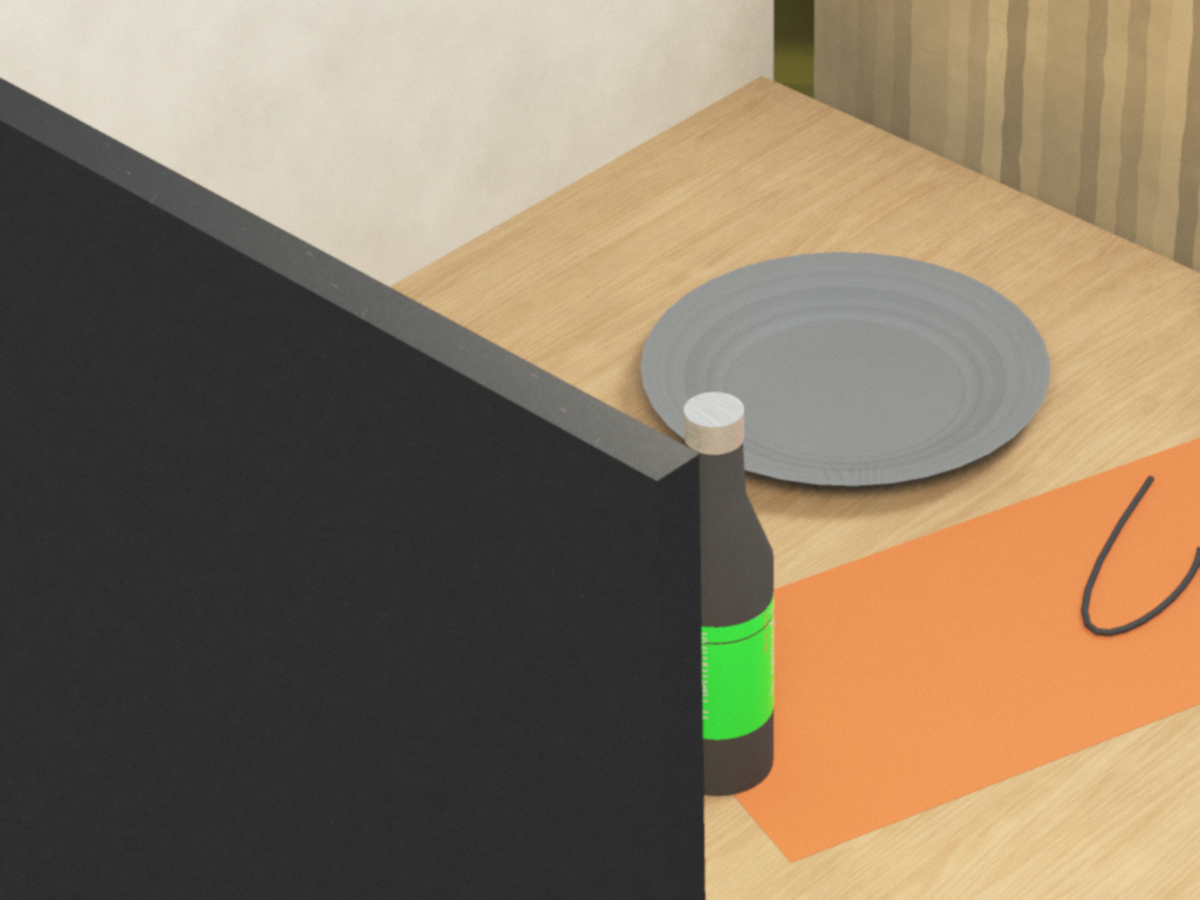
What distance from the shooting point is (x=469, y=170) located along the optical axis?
233.9 cm

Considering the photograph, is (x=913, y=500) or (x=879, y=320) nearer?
(x=913, y=500)

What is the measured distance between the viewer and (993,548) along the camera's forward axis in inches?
82.18

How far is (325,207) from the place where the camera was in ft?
7.387

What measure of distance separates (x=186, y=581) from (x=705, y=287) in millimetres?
902

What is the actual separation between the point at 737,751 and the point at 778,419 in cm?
33.8

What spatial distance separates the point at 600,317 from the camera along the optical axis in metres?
2.292

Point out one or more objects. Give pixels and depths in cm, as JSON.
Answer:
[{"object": "bottle", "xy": [732, 604], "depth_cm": 184.5}]

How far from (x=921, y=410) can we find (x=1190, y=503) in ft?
0.583

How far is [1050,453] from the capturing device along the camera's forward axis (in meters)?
2.161

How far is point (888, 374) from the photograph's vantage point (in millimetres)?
2225

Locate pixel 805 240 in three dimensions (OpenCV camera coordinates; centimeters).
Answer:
(13.4, -13.6, 235.7)

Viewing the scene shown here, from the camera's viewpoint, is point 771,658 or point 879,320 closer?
point 771,658

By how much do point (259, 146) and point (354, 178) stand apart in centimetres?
9.2

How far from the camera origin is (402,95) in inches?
89.05

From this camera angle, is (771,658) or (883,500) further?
(883,500)

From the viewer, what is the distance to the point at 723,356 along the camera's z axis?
224.1 centimetres

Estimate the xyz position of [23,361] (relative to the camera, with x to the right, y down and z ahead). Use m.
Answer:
(-0.228, -0.035, 1.430)
